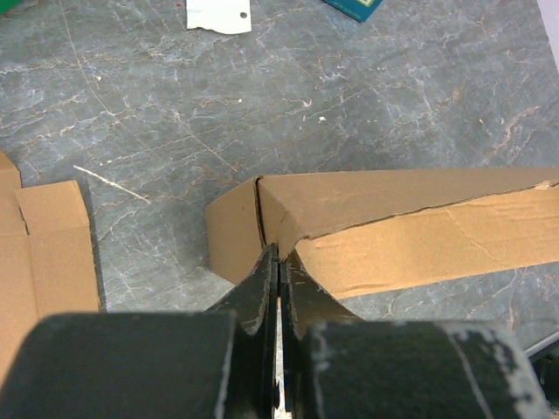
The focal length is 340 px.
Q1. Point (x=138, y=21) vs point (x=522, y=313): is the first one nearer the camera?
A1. Yes

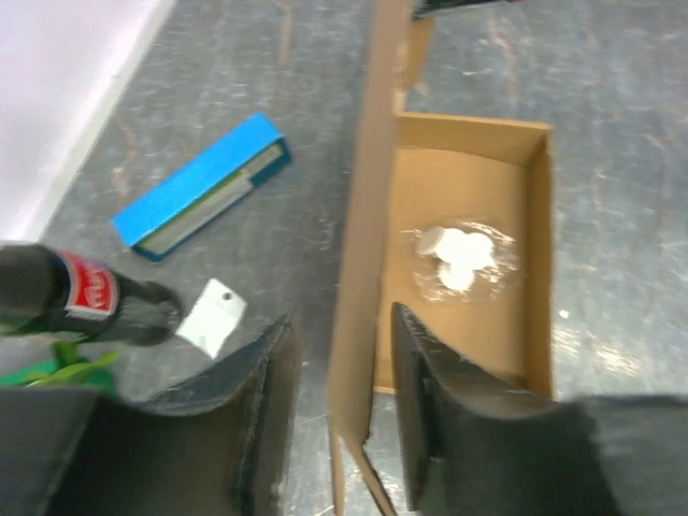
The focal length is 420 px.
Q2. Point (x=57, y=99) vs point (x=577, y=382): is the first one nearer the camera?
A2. No

